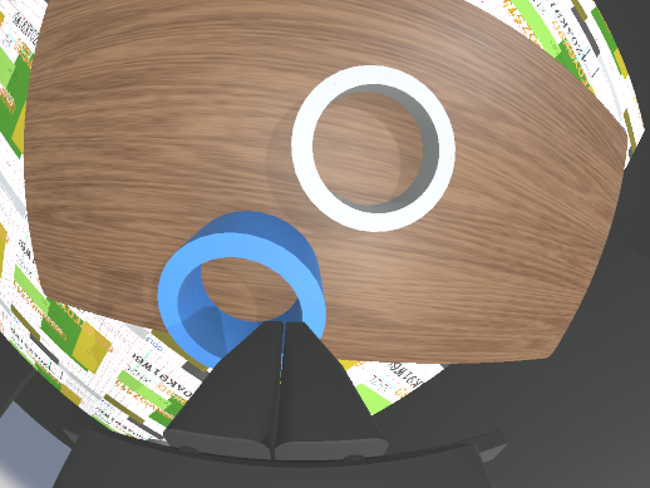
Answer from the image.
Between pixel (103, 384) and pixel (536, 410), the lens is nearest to pixel (103, 384).
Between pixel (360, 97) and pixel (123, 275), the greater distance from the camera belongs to pixel (123, 275).
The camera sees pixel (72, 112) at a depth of 134 millimeters.
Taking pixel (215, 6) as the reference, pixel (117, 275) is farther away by 58 millimeters.
